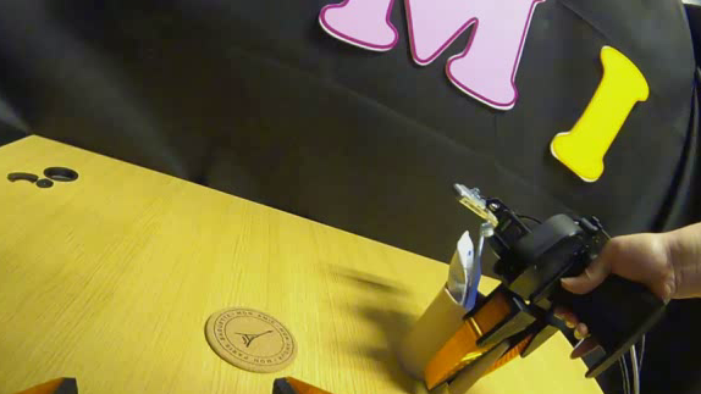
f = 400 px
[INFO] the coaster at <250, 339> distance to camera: 30.6 centimetres.
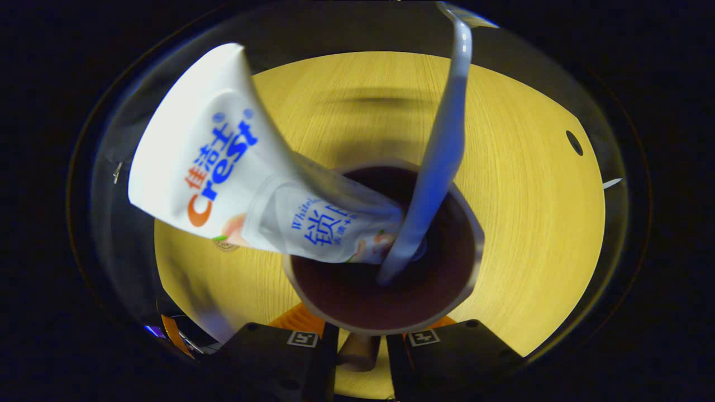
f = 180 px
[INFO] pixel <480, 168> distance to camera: 13.6 centimetres.
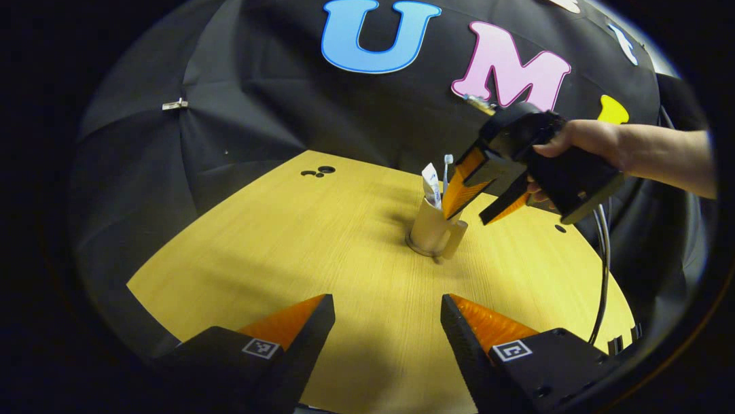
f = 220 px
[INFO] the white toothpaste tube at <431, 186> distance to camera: 33.4 centimetres.
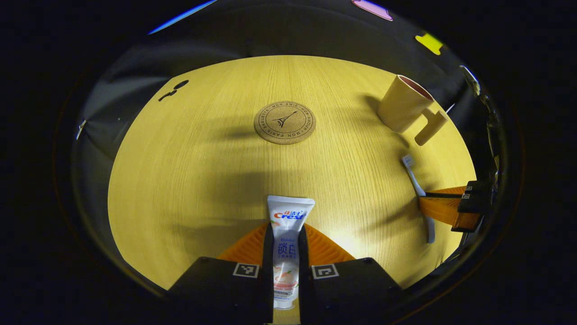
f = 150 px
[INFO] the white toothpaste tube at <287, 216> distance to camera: 12.5 centimetres.
